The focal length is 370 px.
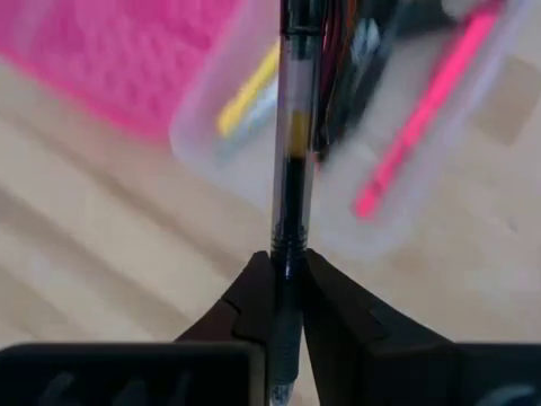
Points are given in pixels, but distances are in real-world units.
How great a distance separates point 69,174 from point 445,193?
22.9 cm

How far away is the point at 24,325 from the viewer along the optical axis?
0.738ft

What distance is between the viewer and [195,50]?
0.725ft

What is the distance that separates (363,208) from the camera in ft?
0.693

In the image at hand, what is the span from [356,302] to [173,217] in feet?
0.548

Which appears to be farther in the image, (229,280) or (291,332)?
(229,280)

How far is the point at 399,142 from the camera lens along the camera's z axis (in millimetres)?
208

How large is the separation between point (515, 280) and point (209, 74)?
201 mm

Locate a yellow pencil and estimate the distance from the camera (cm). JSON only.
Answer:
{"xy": [248, 103], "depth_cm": 21.2}

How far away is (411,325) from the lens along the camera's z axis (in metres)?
0.065

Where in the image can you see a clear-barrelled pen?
[290,135]

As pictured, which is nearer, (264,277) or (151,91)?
(264,277)

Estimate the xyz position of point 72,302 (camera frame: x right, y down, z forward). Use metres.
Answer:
(-0.126, 0.063, 0.223)

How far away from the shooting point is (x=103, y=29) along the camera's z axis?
22.2cm

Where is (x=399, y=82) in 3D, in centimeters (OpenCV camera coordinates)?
(7.3, -6.8, 21.2)

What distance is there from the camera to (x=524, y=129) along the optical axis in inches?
8.19

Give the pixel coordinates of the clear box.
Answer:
(227, 135)

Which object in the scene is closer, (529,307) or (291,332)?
(291,332)

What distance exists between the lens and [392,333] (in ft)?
0.203
